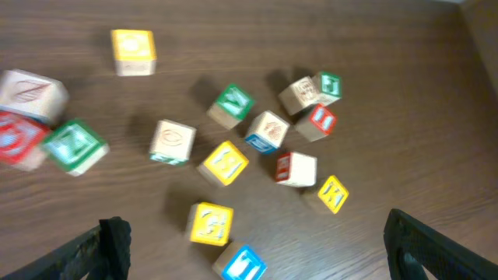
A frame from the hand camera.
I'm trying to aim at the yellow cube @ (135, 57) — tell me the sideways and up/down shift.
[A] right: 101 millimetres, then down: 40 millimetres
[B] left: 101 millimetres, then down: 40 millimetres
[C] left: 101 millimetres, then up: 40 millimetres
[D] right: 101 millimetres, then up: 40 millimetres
C
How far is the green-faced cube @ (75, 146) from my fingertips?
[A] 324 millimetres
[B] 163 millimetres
B
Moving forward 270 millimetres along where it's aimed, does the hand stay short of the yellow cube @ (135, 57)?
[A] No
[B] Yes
A
